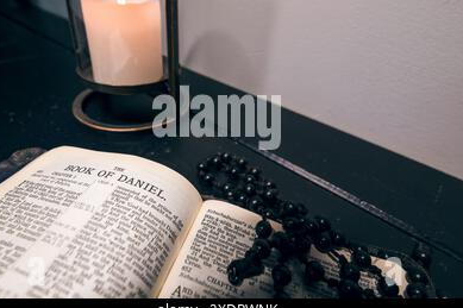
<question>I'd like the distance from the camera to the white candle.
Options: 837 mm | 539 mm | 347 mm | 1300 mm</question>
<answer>347 mm</answer>
